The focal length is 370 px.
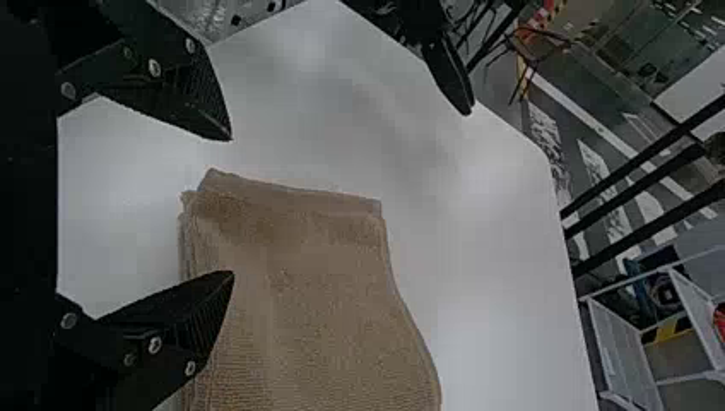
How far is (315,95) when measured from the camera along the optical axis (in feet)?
1.674

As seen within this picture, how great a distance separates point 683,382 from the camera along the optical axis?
1.757 m

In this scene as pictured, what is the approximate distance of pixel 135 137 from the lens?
12.64 inches

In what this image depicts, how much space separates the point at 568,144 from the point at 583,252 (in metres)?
1.872

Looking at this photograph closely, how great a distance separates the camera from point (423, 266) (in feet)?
1.338

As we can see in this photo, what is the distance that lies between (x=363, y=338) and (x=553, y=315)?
0.283 meters

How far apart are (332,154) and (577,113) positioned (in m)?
5.547

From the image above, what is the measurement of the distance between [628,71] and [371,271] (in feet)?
32.076

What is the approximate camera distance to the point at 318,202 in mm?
377

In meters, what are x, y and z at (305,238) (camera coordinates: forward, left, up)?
(0.349, 0.059, -0.033)

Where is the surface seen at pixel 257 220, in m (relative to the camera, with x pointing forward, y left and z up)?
(0.333, 0.099, -0.014)

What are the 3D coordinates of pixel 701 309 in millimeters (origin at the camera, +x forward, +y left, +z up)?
(1635, -1482, -466)

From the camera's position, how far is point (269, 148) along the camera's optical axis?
401 millimetres

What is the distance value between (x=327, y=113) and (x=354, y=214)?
0.174 meters

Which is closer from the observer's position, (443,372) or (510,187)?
(443,372)

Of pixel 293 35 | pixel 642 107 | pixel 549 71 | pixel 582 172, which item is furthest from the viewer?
pixel 642 107

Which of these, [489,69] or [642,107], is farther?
[642,107]

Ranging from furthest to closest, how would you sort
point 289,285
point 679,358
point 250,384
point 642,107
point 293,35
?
point 642,107, point 679,358, point 293,35, point 289,285, point 250,384

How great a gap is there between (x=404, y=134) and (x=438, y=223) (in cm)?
16.5

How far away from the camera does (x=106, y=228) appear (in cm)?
26.5

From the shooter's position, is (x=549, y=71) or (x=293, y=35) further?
(x=549, y=71)

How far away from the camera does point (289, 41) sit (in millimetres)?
562

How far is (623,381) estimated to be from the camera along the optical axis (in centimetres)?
171.5
